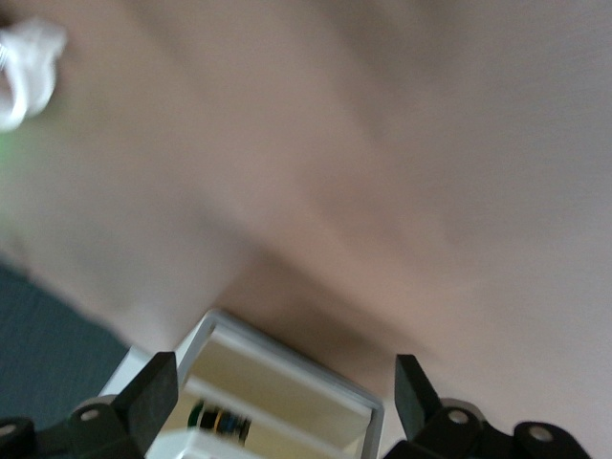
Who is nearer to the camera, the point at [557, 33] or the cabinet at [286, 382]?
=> the point at [557, 33]
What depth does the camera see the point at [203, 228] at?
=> roughly 33.3 cm
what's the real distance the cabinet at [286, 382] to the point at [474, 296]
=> roughly 33.7 cm
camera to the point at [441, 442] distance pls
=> roughly 9.4 cm
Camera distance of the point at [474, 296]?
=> roughly 27.6 cm
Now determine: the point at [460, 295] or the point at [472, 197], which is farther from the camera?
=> the point at [460, 295]
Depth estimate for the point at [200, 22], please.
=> roughly 18.6 cm
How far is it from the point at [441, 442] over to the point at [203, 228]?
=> roughly 27.8 cm
